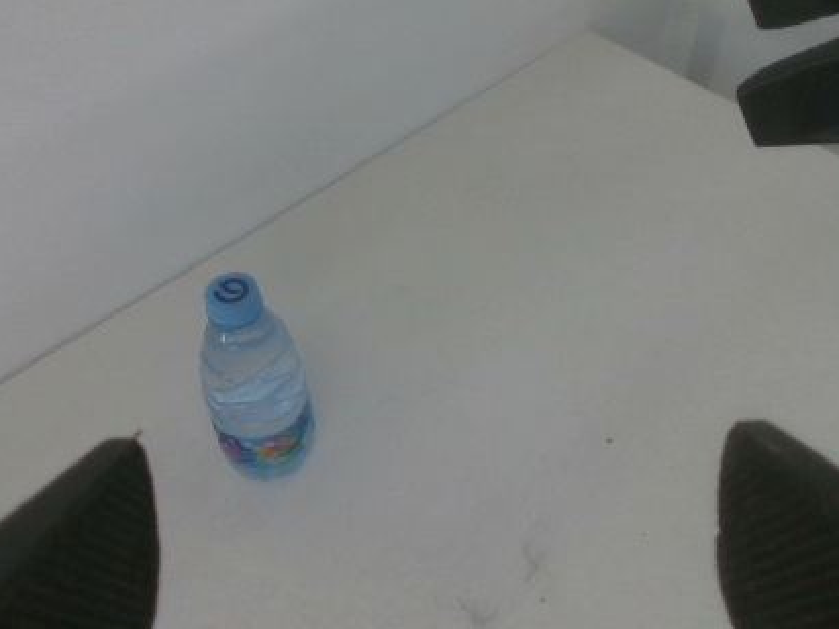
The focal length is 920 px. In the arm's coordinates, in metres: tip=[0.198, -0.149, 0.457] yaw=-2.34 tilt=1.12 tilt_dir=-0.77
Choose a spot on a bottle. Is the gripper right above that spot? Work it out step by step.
Bottle: at (252, 370)
Where the gripper would land: below the picture
Offset right in the picture ≈ -0.099 m
Offset up in the picture ≈ 0.268 m
Picture right, in the arm's axes = (cos(yaw), sin(yaw)) = (cos(-2.34), sin(-2.34)) = (-0.696, -0.718)
Picture up, in the arm's axes = (-sin(yaw), cos(yaw)) = (0.718, -0.696)
Move = offset right × picture right + offset up × picture up = -0.099 × (-0.696, -0.718) + 0.268 × (0.718, -0.696) = (0.261, -0.115) m
Goal = tip + move = (0.198, -0.149) + (0.261, -0.115) = (0.459, -0.264) m
Distance to move = √(0.261² + (-0.115)²) = 0.285 m
Lined up (within 0.02 m)? 0.285 ≥ 0.02, so no
